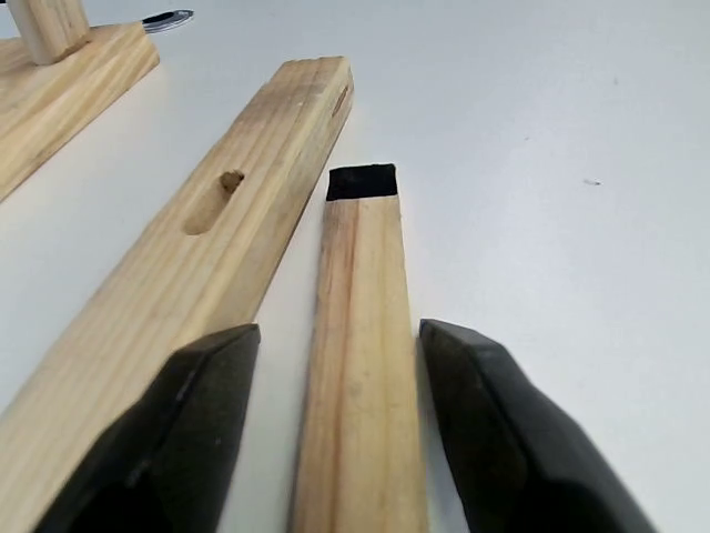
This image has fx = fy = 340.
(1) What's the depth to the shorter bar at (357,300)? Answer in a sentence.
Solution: That's 0.098 m.
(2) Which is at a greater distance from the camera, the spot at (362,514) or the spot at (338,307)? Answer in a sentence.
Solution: The spot at (338,307) is more distant.
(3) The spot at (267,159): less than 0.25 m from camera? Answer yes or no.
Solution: Yes.
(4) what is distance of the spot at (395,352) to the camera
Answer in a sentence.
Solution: I'd estimate 0.087 m.
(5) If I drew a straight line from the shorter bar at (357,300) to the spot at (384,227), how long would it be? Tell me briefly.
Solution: roughly 0.033 m
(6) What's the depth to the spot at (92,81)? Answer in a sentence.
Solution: The camera is 0.203 m from the spot at (92,81).
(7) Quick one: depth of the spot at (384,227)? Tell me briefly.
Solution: Approximately 0.117 m.
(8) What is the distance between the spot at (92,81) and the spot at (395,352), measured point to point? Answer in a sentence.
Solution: I'd say 0.250 m.
